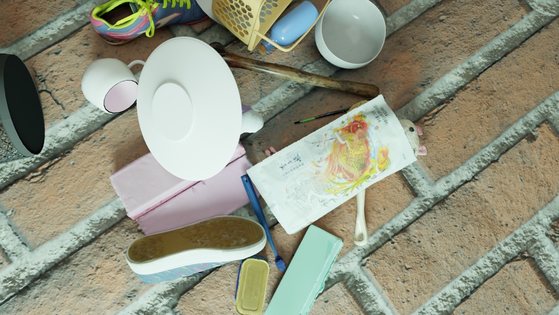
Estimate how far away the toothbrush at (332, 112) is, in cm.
77.9
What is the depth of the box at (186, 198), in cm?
71.6
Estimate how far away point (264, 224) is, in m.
0.72
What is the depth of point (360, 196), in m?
0.72
